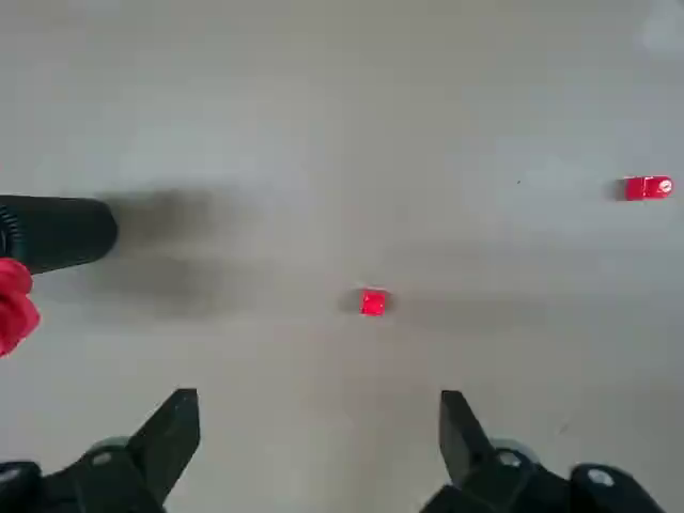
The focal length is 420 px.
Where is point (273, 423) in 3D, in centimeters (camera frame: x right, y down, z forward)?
(-11.2, 25.5, 65.3)

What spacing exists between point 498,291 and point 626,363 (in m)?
0.236

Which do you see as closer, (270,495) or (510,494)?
(510,494)

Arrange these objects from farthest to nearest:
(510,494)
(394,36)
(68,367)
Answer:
(68,367), (394,36), (510,494)

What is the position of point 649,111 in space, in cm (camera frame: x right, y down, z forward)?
(44.5, -22.0, 59.9)

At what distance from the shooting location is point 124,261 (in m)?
0.624

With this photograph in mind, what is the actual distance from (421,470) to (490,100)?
578mm

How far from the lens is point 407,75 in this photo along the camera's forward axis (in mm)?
594

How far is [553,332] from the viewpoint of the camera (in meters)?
0.636

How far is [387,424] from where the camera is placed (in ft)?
2.144

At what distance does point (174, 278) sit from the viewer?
62.7 centimetres

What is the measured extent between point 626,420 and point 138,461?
0.765 metres

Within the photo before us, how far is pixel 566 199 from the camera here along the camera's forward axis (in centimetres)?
61.4

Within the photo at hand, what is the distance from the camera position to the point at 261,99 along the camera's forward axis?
598mm

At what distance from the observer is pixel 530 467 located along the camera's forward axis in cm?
9.4

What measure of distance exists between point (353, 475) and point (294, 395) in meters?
0.162

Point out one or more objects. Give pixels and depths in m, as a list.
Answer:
- lone red block [371, 302]: 0.611 m

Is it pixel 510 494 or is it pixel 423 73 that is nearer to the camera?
pixel 510 494
